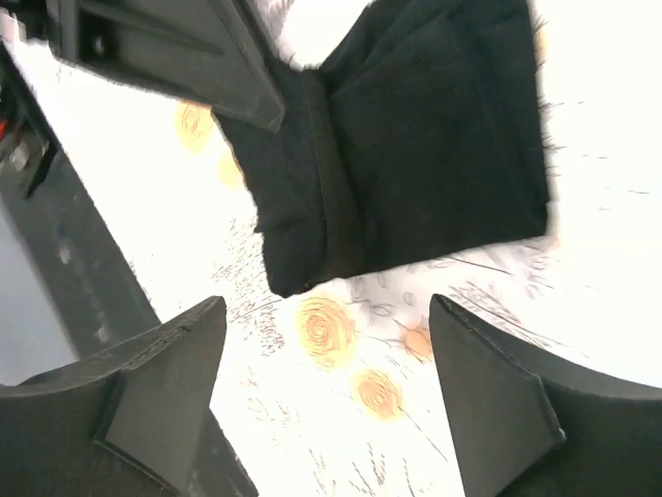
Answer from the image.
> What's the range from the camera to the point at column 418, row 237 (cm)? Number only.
17.8
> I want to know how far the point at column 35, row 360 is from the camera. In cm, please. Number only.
39.2
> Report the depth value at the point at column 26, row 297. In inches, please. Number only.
15.2
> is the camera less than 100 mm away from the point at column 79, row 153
no
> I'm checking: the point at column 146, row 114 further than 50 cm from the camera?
no
